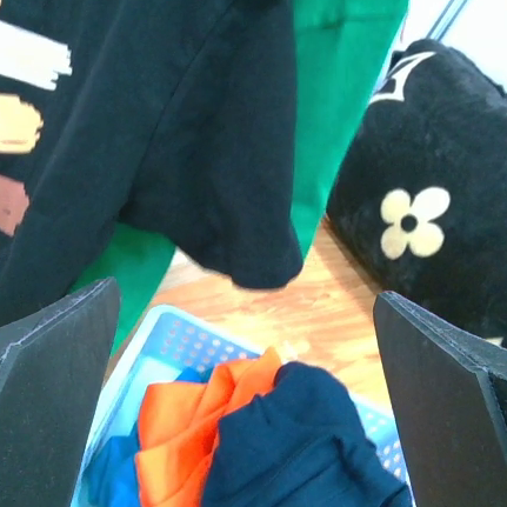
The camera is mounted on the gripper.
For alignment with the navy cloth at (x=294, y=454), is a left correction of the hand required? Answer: no
